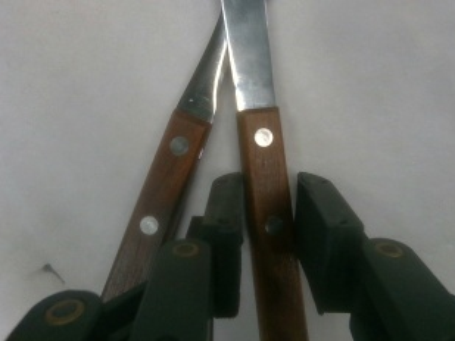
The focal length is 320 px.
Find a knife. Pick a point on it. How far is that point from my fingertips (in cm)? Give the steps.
Where the fingertips would meet: pixel (266, 195), depth ≈ 11.2 cm
Knife: pixel (283, 334), depth ≈ 9.1 cm
Forward = object depth - fingertip depth = 9.1 - 11.2 = -2.1 cm
Right of the fingertips ≈ 0.3 cm
Down from the fingertips ≈ 3.9 cm
Distance = √(forward² + right² + down²) = √((-2.1)² + 0.3² + 3.9²) = 4.4 cm
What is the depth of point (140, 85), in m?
0.111
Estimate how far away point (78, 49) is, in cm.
11.0
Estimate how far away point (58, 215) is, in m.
0.112
